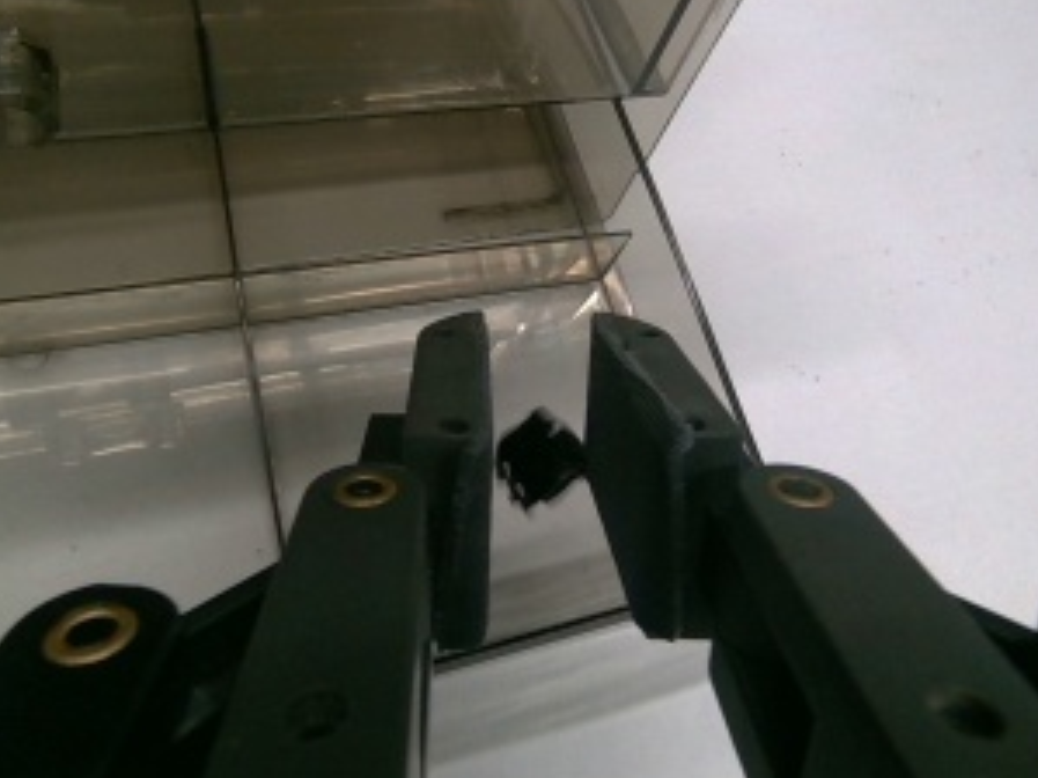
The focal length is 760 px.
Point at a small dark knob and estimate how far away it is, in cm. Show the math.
Location: (539, 460)
Endpoints: (509, 484), (570, 433)
Span in the image = √((570 − 509)² + (484 − 433)²) = 80 px
Actual span ≈ 1.3 cm
Depth = focal length × actual span ÷ span in the image = 760 × 1.3 ÷ 80 = 12.3 cm
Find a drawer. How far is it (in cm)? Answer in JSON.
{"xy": [26, 477], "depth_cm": 12.1}
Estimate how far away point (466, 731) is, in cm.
11.9
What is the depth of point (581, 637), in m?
0.13
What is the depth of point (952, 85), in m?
0.22
